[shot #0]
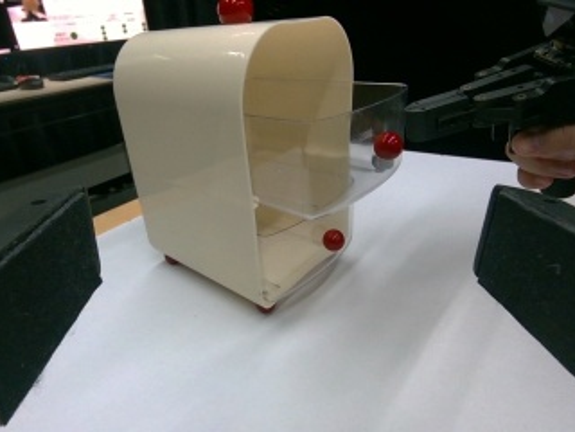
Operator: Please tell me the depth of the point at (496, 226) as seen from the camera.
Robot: 3.4 inches.
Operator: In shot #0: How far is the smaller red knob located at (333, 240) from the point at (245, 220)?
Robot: 3.0 inches.
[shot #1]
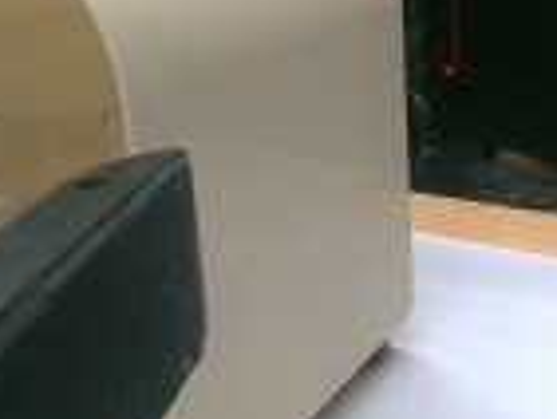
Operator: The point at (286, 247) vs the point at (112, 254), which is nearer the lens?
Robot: The point at (112, 254).
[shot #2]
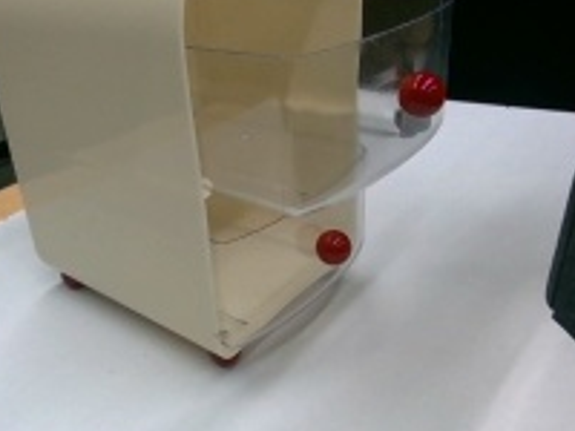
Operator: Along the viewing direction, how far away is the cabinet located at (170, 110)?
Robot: 9.6 inches.
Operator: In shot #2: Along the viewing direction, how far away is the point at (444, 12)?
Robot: 10.2 inches.
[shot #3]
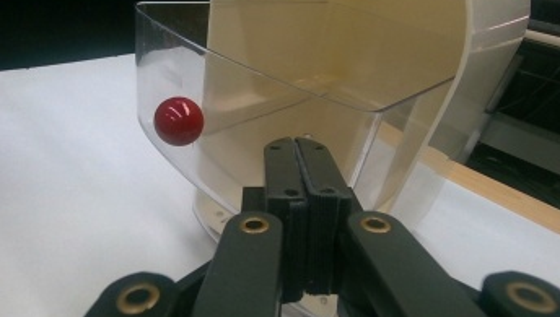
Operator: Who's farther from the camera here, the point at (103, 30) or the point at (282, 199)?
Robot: The point at (103, 30).
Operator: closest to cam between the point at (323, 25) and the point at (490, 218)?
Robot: The point at (323, 25).
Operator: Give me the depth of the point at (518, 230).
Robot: 14.1 inches.
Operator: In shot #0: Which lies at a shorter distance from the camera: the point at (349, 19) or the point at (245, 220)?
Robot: The point at (245, 220).
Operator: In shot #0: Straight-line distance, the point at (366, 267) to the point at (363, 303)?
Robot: 2.1 inches.
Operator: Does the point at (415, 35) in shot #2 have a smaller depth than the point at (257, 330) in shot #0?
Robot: Yes.
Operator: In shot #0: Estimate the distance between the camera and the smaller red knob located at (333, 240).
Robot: 12.1 inches.
